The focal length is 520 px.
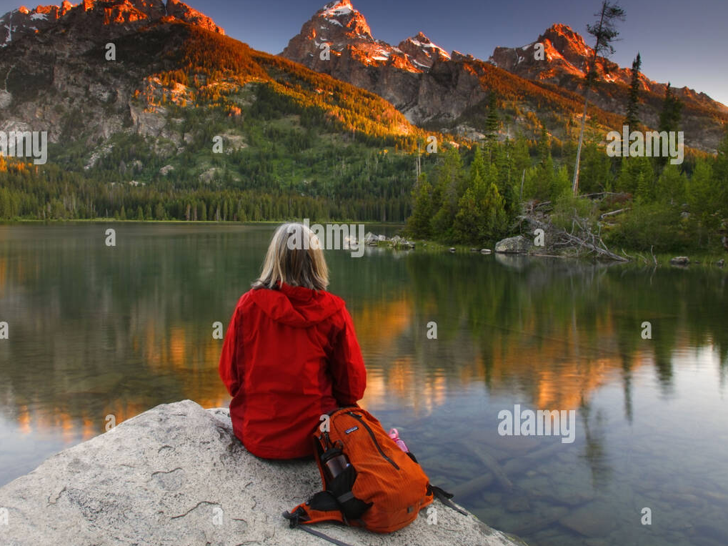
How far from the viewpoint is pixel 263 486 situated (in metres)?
4.67

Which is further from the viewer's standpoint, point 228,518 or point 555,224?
point 555,224

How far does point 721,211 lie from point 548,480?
145 feet

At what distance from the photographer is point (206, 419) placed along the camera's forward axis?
553 centimetres

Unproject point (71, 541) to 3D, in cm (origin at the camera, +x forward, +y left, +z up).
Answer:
(381, 223, -204)

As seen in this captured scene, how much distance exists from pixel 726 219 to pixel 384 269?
97.5 ft

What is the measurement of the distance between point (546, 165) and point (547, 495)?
64656 millimetres

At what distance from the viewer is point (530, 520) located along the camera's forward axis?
641cm

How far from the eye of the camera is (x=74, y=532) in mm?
3884

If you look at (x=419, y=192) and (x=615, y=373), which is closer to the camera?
(x=615, y=373)

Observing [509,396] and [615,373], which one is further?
[615,373]

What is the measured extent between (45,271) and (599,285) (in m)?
33.2

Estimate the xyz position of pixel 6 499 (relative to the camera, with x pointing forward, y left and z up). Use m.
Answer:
(4.16, 3.00, -1.90)

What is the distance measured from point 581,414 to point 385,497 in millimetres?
7345

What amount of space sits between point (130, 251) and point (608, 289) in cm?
4066

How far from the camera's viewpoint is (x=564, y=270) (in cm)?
3761

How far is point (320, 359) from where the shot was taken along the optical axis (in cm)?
475

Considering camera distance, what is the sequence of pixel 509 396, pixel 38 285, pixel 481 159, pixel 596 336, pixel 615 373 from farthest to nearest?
1. pixel 481 159
2. pixel 38 285
3. pixel 596 336
4. pixel 615 373
5. pixel 509 396

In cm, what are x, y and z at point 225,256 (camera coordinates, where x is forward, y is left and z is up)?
(4579, 1244, 150)

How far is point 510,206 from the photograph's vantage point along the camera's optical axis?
55.9 m

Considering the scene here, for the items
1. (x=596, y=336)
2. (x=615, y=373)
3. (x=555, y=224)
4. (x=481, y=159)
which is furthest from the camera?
(x=481, y=159)

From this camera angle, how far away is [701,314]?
2116 cm

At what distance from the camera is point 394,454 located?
14.2 ft
